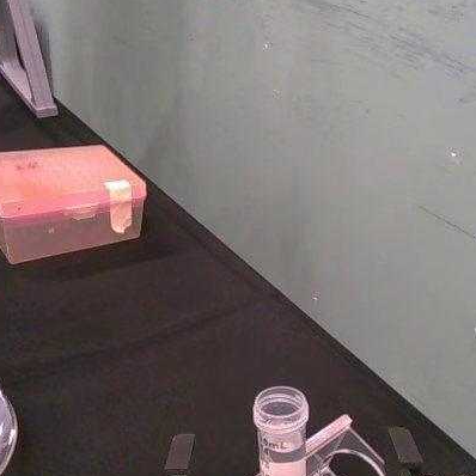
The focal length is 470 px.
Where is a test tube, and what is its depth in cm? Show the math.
Position in the image: (281, 409)
Opposite edges: (260, 464), (305, 464)
Size in the image = 305 - 260 = 45 px
Physical size ≈ 1.6 cm
Distance = focal length · physical size / size in the image = 470 · 1.6 / 45 = 16.7 cm
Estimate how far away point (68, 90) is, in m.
1.417
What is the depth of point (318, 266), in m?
0.861
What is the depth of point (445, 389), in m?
0.739
